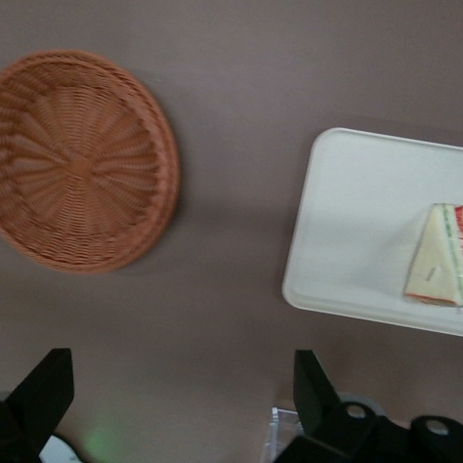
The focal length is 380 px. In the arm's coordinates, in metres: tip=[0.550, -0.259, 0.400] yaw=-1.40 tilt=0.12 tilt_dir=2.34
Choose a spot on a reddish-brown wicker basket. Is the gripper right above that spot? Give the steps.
Reddish-brown wicker basket: at (73, 159)
Spot straight below the gripper: (231, 206)
Offset right in the image: about -0.224 m
Offset up in the image: about 0.069 m
Image right, in the arm's axes = (cos(yaw), sin(yaw)) = (cos(-1.40), sin(-1.40)) = (0.170, -0.985)
Image up, in the arm's axes = (-sin(yaw), cos(yaw)) = (0.985, 0.170)
Move = offset right * image right + offset up * image up = -0.224 * (0.170, -0.985) + 0.069 * (0.985, 0.170) = (0.030, 0.232) m
Goal = tip + move = (0.550, -0.259) + (0.030, 0.232) = (0.580, -0.027) m
Length of the move = sqrt(0.030^2 + 0.232^2) = 0.234 m
Lined up (within 0.02 m)? 0.234 >= 0.02, so no
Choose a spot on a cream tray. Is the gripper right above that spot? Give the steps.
Cream tray: at (358, 219)
Spot straight below the gripper: (231, 206)
Offset right in the image: about 0.181 m
Offset up in the image: about -0.018 m
Image right, in the arm's axes = (cos(yaw), sin(yaw)) = (cos(-1.40), sin(-1.40)) = (0.170, -0.985)
Image up, in the arm's axes = (-sin(yaw), cos(yaw)) = (0.985, 0.170)
Move = offset right * image right + offset up * image up = 0.181 * (0.170, -0.985) + (-0.018) * (0.985, 0.170) = (0.013, -0.181) m
Goal = tip + move = (0.550, -0.259) + (0.013, -0.181) = (0.563, -0.440) m
Length of the move = sqrt(0.013^2 + (-0.181)^2) = 0.181 m
Lined up (within 0.02 m)? 0.181 >= 0.02, so no
